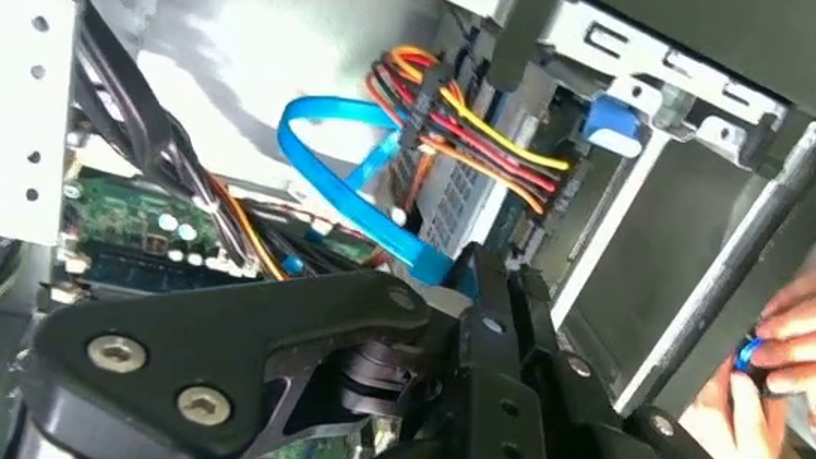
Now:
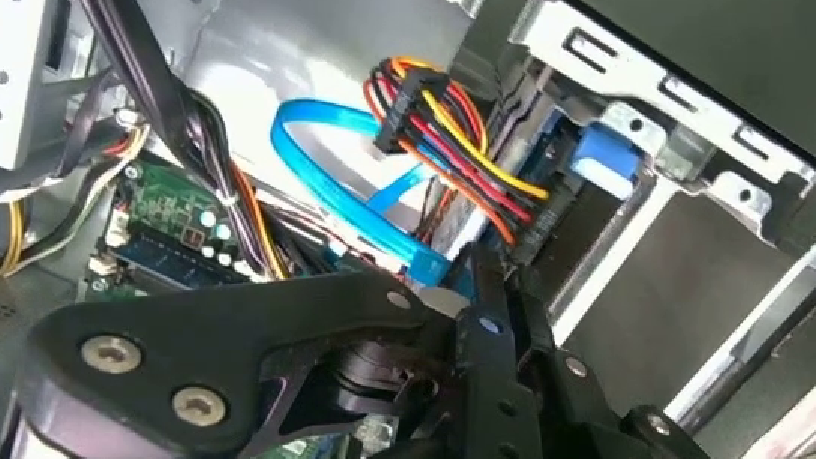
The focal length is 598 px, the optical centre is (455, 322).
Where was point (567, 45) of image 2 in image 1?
[587, 39]
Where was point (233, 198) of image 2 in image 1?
[215, 204]
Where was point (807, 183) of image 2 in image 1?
[777, 118]
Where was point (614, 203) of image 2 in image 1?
[618, 159]
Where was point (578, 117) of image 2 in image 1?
[582, 90]
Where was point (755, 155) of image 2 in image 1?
[738, 103]
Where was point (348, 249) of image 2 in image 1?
[334, 228]
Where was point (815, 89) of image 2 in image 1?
[786, 44]
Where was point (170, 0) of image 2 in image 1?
[99, 9]
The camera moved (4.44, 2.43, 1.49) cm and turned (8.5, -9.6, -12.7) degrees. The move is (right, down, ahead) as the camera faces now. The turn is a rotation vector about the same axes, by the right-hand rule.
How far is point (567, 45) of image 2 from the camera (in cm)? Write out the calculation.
Same point in image 1: (587, 39)
Lens distortion: small
Without the rotation = (587, 39) rotated by (-8.5, 9.6, 12.7) degrees = (737, 174)
Shift in x = 737 - 567 = 170 px
Pixels from centre = 737 - 455 = 282 px
Depth = (focal length · move right - pixels from centre · move ahead) / shift = (598 · 4.44 - 282 · 1.49) / 170 = (2655.12 - 420.18) / 170 = 2234.94 / 170 = 13.1 cm
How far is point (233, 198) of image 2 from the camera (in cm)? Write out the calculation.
Same point in image 1: (215, 204)
Lens distortion: small
Without the rotation = (215, 204) rotated by (-8.5, 9.6, 12.7) degrees = (348, 261)
Shift in x = 348 - 233 = 115 px
Pixels from centre = 348 - 455 = -107 px
Depth = (focal length · move right - pixels from centre · move ahead) / shift = (598 · 4.44 - (-107) · 1.49) / 115 = (2655.12 - (-159.43)) / 115 = 2814.55 / 115 = 24.5 cm
